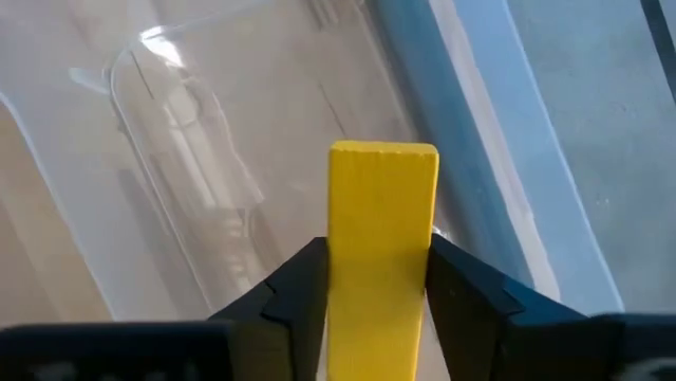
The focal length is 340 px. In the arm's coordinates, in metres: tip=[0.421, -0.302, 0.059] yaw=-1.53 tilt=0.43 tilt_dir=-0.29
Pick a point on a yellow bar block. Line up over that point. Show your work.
Yellow bar block: at (382, 201)
Where the gripper would land: (376, 250)
Error right in the image ≈ -0.002 m
Error up in the image ≈ 0.015 m
Image right, in the arm's axes = (cos(yaw), sin(yaw)) = (cos(-1.53), sin(-1.53)) = (0.041, -0.999)
Image up, in the arm's axes = (-sin(yaw), cos(yaw)) = (0.999, 0.041)
Move = error right × image right + error up × image up = -0.002 × (0.041, -0.999) + 0.015 × (0.999, 0.041) = (0.015, 0.003) m
Target = tip + move = (0.421, -0.302) + (0.015, 0.003) = (0.436, -0.299) m
Length of the move = √(0.015² + 0.003²) = 0.015 m
Lined up to begin with (within 0.02 m)? 0.015 < 0.02, so yes
